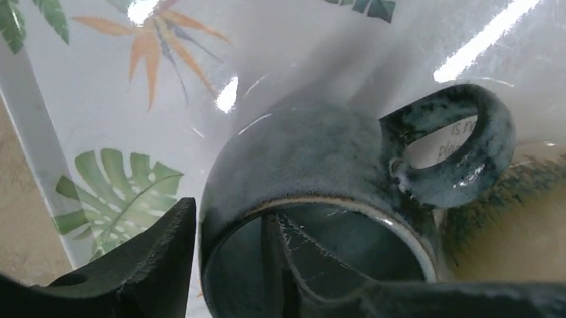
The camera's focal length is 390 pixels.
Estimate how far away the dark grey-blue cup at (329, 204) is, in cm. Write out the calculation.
True span ≈ 10.7 cm
Endpoints: (200, 263), (512, 122)
Apparent span = √((512 - 200)² + (263 - 122)²) = 342 px
Depth = focal length · true span / apparent span = 390 · 10.7 / 342 = 12.2 cm
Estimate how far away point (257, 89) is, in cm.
19.6
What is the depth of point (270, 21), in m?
0.181
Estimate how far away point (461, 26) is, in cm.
17.3
